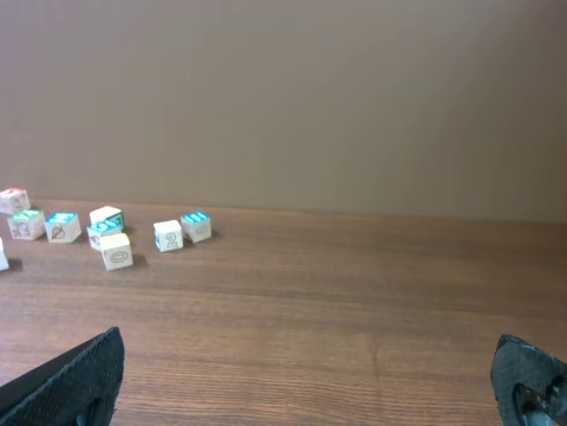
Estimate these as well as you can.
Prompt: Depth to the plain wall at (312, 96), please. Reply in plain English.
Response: The depth is 0.566 metres.

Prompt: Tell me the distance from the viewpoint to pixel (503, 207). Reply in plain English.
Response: Looks like 0.624 metres.

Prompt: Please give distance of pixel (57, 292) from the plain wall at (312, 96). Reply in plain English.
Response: ~0.411 metres

